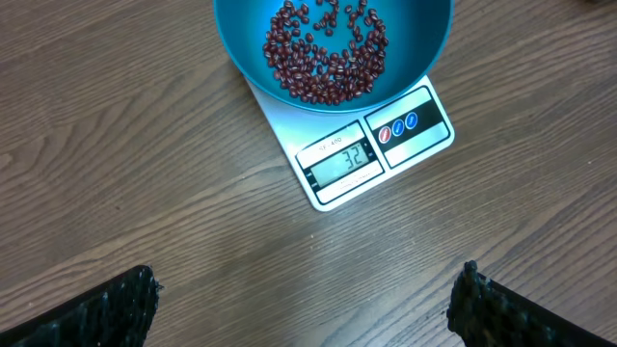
can u tell if the blue bowl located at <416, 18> is left or right of gripper
right

Please check if the fingers are aligned to the display located at <350, 158> within 2 cm. Return a boolean.
False

The display located at <350, 158>: how far in front of the fingers, along the direction the hand points? Answer in cm. Leave out the unit.
20

As viewed from the wrist camera, by how much is the blue bowl above or below the gripper's line? Answer in cm.
7 up

